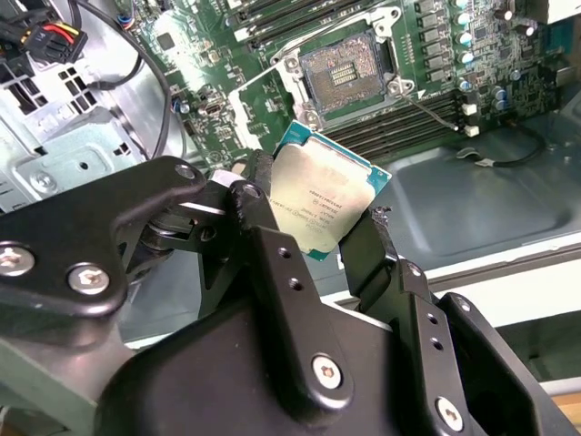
Operator: Based on this photo, what's the distance between the point at 186,85 and the point at 295,101, in inches? Leave out the unit.
Robot: 4
Operator: how far is the point at 362,187 from the point at 228,118 in real life
Answer in inches. Leave out the unit.
Robot: 8
Operator: Say whether the point at 228,118 sits closer to the lens than the point at 362,187 does.
Robot: no
Operator: I need to know which of the point at 203,158 and the point at 295,101 is farther from the camera.
Robot: point at 203,158
Operator: How much distance lies between the point at 203,158 and the point at 69,372, point to point, in inches? Leave out the unit.
Robot: 12
Operator: which one closer to camera, the point at 186,85 or the point at 69,372?
Robot: point at 69,372
Operator: Depth of the point at 472,355 from the viewer, in inches? Leave out the unit.
Robot: 4
